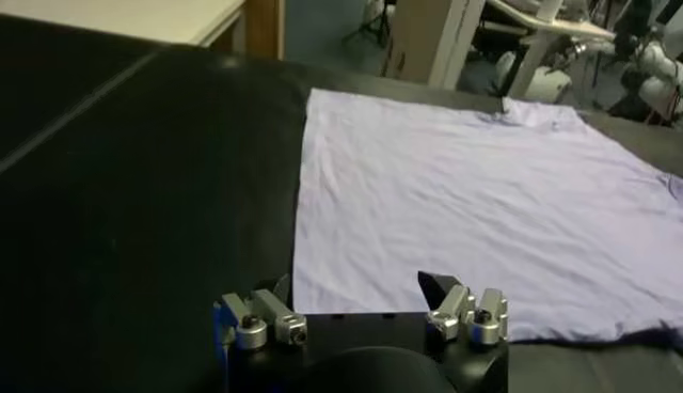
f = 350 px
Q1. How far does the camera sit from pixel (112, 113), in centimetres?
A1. about 43.8 centimetres

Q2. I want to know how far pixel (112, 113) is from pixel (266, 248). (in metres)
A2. about 0.294 metres

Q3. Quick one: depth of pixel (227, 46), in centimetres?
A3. about 115.6 centimetres

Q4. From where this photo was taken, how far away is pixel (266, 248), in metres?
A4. about 0.318 metres

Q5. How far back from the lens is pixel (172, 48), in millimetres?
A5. about 608 millimetres

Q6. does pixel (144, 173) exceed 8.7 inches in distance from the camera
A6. yes

